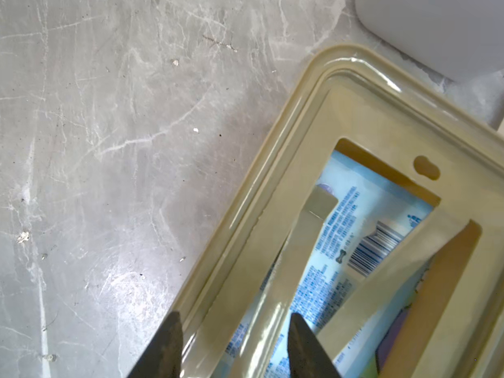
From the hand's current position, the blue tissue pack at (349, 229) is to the right.
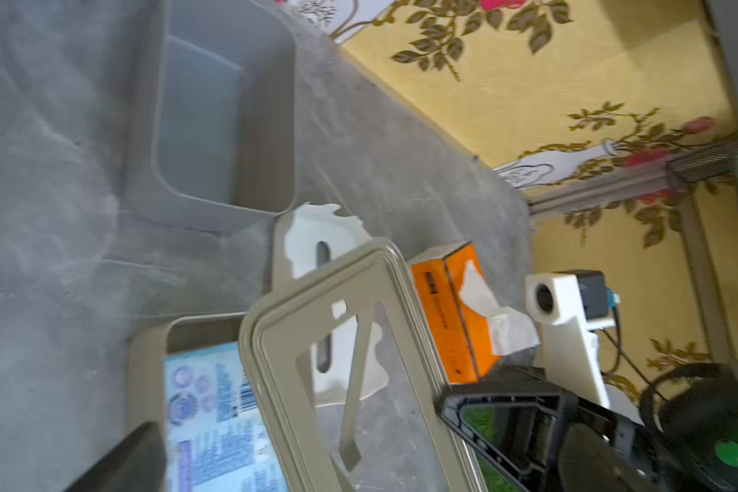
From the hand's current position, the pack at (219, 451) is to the left.
